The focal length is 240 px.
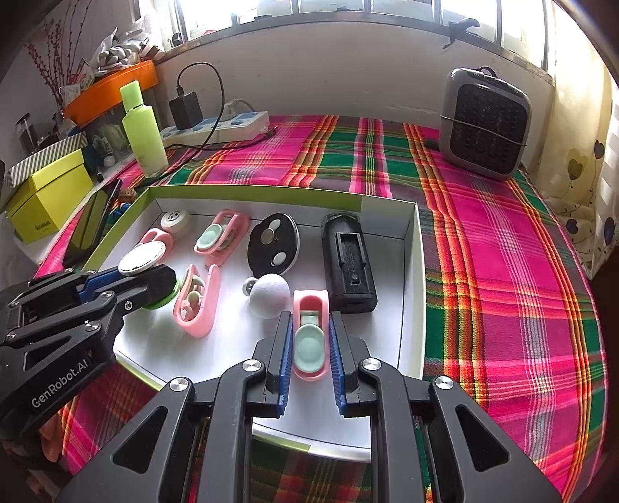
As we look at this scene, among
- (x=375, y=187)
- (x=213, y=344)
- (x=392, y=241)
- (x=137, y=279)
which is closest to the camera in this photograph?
(x=137, y=279)

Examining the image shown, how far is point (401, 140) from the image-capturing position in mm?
294

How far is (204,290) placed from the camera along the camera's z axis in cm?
13.4

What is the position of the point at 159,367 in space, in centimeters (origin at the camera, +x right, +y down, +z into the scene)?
(-9.5, 6.9, 11.9)

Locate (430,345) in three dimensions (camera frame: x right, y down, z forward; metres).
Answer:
(0.071, 0.050, 0.120)

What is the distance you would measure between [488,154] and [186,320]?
0.341 meters

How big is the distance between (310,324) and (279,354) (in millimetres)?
27

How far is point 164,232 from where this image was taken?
170 millimetres

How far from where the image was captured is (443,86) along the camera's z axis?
31.8 centimetres

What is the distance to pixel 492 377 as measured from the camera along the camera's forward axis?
9.7 cm

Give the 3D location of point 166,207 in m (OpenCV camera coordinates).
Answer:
(-0.145, -0.053, 0.209)

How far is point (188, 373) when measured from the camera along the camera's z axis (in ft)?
0.386

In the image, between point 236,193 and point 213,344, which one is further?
point 236,193

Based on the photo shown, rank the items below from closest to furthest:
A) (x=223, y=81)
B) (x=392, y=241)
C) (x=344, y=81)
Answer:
(x=392, y=241) < (x=344, y=81) < (x=223, y=81)

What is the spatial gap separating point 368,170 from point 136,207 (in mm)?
240

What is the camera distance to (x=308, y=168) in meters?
0.242

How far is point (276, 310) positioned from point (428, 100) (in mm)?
487

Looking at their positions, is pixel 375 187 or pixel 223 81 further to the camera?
pixel 223 81

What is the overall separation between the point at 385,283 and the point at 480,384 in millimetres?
91

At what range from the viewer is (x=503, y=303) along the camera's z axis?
0.127 metres

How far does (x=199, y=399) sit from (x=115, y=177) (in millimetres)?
472

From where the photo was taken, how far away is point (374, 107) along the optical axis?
400 millimetres

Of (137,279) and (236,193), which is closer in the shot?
(137,279)
